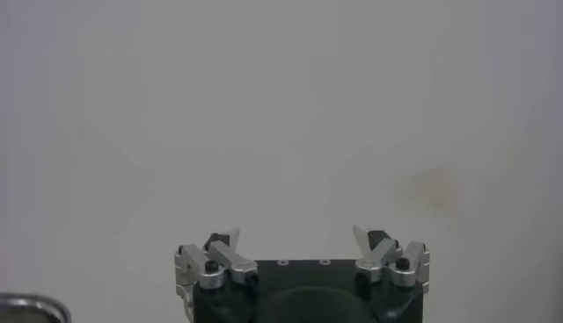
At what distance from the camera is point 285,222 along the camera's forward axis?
45.3cm

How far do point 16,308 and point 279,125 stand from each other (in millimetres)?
380

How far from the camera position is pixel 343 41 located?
40.7 centimetres

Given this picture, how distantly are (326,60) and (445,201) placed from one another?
0.874 ft

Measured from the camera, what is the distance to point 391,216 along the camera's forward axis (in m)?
0.430

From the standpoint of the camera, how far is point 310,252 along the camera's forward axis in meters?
0.452

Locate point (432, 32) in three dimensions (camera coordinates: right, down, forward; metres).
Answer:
(0.204, -0.185, 0.394)

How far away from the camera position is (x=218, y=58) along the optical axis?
42.0 cm

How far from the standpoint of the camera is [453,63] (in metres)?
0.395

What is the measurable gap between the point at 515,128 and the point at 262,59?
1.197ft

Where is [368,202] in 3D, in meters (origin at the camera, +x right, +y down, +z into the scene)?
(0.126, 0.053, 0.434)

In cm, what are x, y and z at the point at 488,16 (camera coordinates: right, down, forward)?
(27.6, -20.3, 38.5)

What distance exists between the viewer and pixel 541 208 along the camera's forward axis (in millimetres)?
399

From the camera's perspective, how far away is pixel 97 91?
0.426m

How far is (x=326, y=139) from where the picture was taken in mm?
430

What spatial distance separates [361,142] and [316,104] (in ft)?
0.282

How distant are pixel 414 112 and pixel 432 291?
0.879 feet

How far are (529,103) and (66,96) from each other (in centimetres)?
65.8
